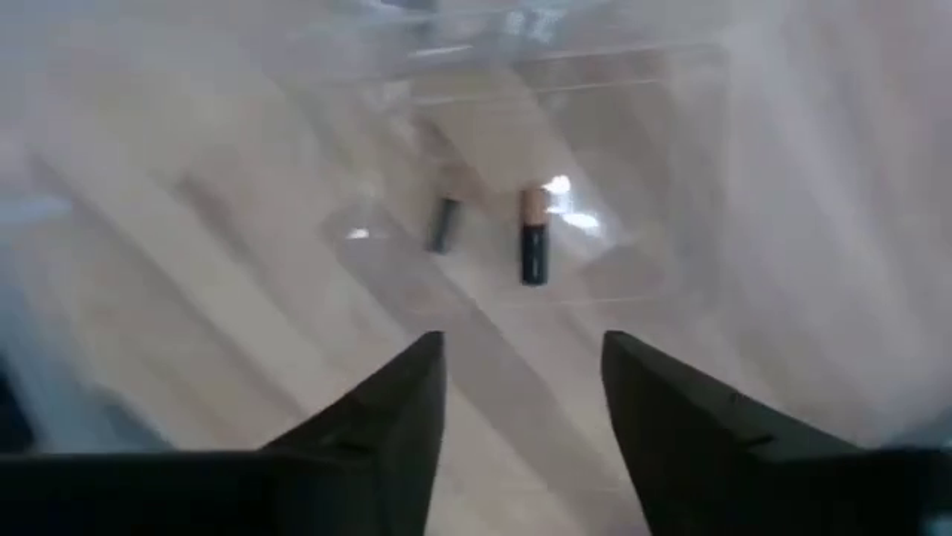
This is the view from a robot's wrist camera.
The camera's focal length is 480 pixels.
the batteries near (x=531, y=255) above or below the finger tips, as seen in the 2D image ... Above.
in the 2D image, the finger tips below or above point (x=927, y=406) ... Above.
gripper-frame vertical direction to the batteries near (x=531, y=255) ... Down.
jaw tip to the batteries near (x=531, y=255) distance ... 15 cm.
